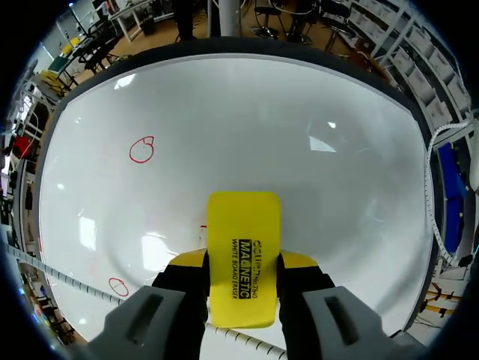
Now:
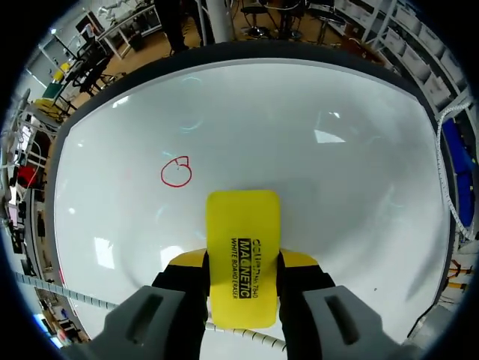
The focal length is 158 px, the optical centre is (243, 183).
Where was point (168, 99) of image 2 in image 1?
[164, 84]
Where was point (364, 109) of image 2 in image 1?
[357, 118]
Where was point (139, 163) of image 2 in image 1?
[127, 140]
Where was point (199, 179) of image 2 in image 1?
[175, 162]
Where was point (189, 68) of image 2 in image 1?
[190, 57]
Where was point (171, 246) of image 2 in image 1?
[140, 222]
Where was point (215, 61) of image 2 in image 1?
[216, 52]
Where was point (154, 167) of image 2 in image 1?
[138, 146]
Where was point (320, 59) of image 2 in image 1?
[322, 64]
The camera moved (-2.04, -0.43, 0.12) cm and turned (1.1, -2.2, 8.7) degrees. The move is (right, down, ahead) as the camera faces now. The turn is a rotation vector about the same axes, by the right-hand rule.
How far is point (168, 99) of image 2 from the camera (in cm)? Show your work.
In image 1: (164, 84)
Lens distortion: too large to triangulate
Depth ≈ 16.0 cm
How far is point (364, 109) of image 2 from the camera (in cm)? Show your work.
In image 1: (357, 118)
Lens distortion: too large to triangulate
Depth ≈ 14.1 cm
